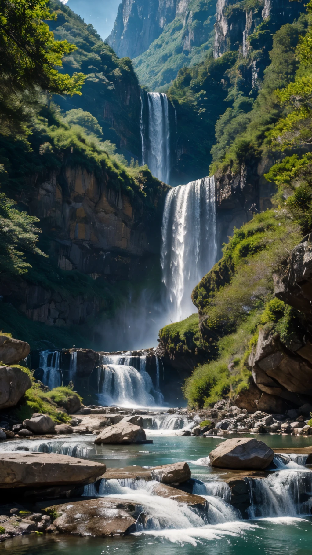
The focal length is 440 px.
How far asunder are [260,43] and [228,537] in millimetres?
71235

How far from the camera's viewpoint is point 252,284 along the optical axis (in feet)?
81.9

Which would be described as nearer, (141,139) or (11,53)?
(11,53)

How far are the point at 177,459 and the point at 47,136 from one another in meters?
39.0

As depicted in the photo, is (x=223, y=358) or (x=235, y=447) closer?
(x=235, y=447)

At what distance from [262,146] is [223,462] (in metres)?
32.6

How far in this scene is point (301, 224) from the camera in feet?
50.0

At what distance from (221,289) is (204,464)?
61.1 feet

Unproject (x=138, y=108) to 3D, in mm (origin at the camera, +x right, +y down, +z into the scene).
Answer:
(-2795, -27345, 70545)

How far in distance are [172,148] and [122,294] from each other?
30828mm

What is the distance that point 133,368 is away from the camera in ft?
118

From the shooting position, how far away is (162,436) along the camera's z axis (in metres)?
20.0

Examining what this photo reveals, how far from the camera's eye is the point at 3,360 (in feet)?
61.6

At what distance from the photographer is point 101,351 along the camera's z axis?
45.8 m

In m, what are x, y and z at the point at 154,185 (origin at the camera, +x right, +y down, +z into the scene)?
(-0.25, -11.68, 55.12)

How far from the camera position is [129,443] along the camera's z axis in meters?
16.6

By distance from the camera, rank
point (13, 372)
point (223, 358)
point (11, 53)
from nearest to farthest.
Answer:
point (11, 53) → point (13, 372) → point (223, 358)

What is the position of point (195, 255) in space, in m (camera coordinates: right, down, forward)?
(4.43, -2.40, 48.53)

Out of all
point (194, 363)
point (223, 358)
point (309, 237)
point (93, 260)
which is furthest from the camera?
point (93, 260)

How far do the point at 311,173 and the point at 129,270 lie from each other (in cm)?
4176

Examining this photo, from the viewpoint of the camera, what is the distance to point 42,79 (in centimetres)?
1125

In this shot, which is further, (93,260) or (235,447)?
(93,260)

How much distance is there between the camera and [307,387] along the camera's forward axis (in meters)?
20.3
